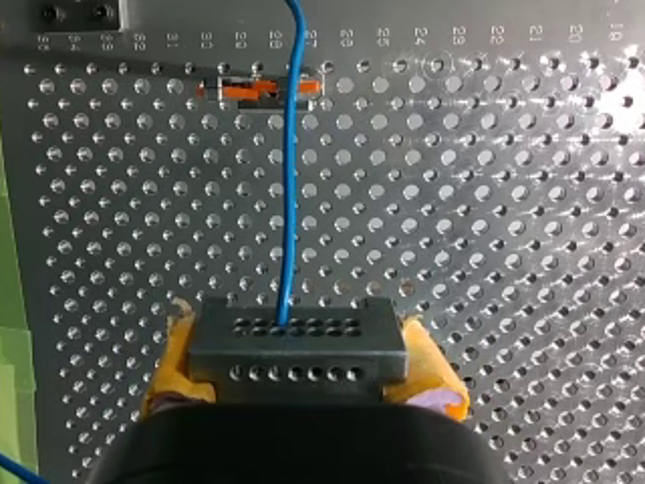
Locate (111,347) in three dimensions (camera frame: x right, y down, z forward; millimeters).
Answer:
(-143, 72, 402)

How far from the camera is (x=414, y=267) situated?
0.370 meters

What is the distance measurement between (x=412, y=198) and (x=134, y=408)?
237mm

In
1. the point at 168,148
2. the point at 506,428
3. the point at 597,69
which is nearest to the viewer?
the point at 597,69

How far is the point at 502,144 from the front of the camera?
1.145 feet

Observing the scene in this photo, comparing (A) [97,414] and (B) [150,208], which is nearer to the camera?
(B) [150,208]

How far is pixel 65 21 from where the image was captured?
0.348 metres

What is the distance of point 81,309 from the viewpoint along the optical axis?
397 millimetres

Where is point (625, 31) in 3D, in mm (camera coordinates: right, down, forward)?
(157, -109, 330)

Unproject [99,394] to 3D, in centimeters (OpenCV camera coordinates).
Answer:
(-15.5, 10.6, 41.2)

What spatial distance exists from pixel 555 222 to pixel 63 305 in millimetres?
314

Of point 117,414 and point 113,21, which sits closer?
point 113,21

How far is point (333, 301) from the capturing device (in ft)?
1.250

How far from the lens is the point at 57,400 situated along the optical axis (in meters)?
0.416

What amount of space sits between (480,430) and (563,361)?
0.220ft

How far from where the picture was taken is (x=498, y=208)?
360mm

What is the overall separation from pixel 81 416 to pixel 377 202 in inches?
10.10

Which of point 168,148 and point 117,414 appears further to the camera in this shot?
point 117,414

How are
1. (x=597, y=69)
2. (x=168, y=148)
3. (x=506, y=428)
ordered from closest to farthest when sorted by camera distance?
1. (x=597, y=69)
2. (x=168, y=148)
3. (x=506, y=428)

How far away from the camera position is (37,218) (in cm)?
38.4

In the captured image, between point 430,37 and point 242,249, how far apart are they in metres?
0.164

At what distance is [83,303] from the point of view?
39.6cm

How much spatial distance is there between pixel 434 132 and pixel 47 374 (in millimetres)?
304
